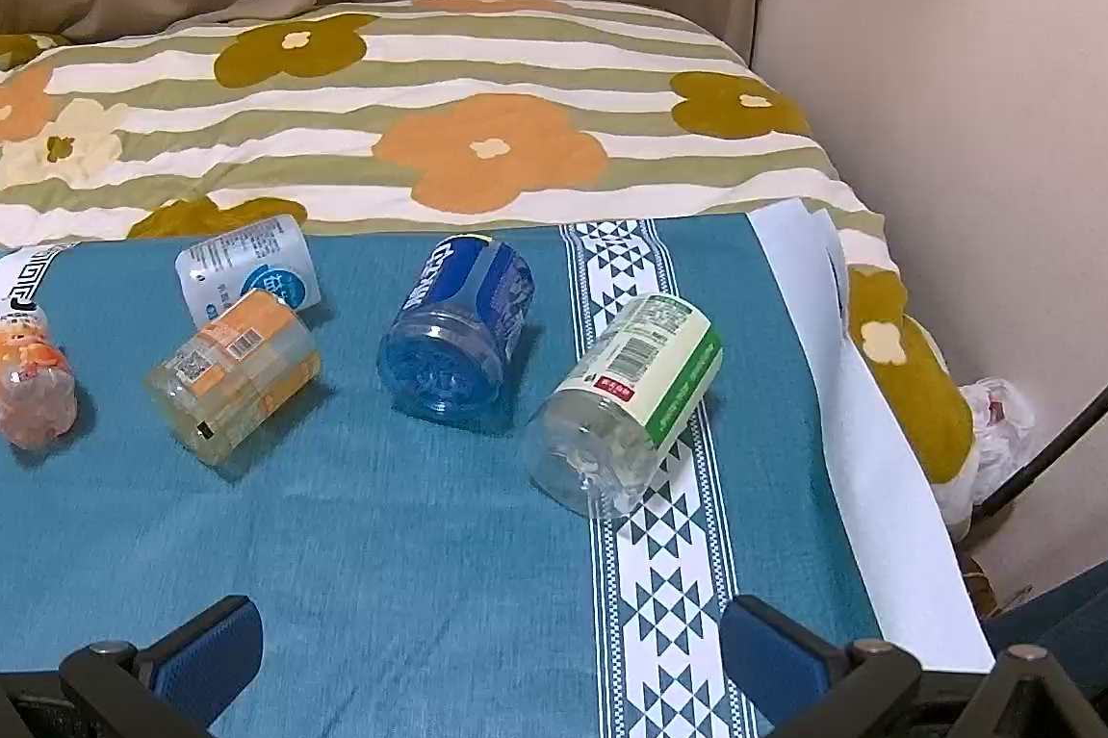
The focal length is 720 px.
<question>Tell me how far into the scene the blue cup at (461, 328) sits, measured from the camera. Report lengths in inches. Digits only.</question>
<answer>13.5</answer>
<question>Given the white-labelled cup at (249, 275) and the green-labelled cup at (630, 405), return the one farther from the camera.</question>
<answer>white-labelled cup</answer>
<question>Set the gripper width for the blue cup at (461, 328): how wide is it (inches)? Digits only.</question>
<answer>2.6</answer>
<question>At what distance from the camera does the orange-printed cup at (28, 376) appear (inches)? Digits only.</question>
<answer>13.2</answer>
<question>Guess how far the orange-labelled cup at (235, 386) is from the lens. Report lengths in inches. Digits only.</question>
<answer>13.3</answer>
